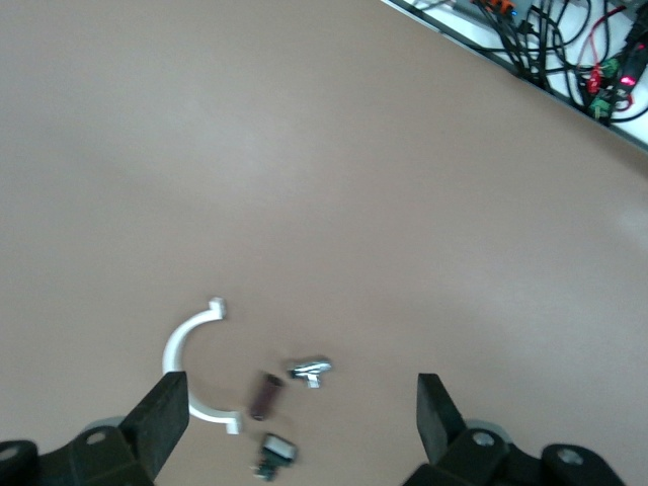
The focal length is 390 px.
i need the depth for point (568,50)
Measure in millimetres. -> About 542 mm.
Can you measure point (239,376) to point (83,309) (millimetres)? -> About 260 mm.
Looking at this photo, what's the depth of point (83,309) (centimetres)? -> About 59.5 cm.
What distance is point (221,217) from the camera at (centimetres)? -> About 57.8 cm.
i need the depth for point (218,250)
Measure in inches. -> About 22.9 in.
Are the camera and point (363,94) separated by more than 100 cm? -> No.
